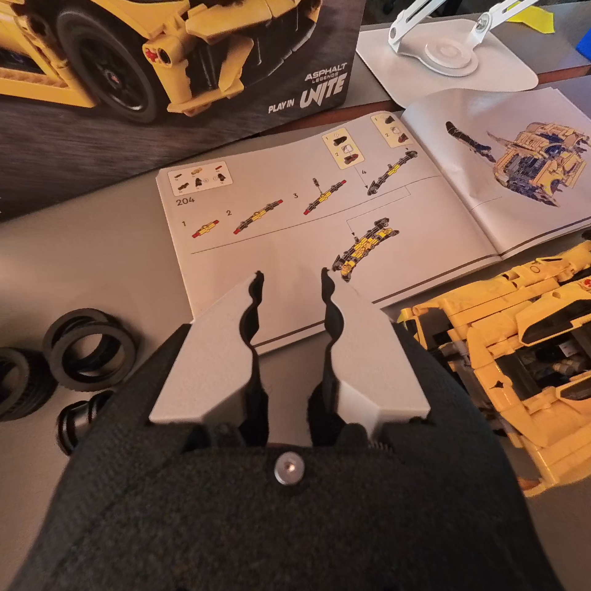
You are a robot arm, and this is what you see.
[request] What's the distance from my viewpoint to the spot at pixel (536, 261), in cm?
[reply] about 18.5 centimetres
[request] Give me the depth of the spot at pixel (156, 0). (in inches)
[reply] about 6.0 inches
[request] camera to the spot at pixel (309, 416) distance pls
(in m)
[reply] about 0.173 metres
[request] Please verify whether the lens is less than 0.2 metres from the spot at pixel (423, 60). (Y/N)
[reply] N
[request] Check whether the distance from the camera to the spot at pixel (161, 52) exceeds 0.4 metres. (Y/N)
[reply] N
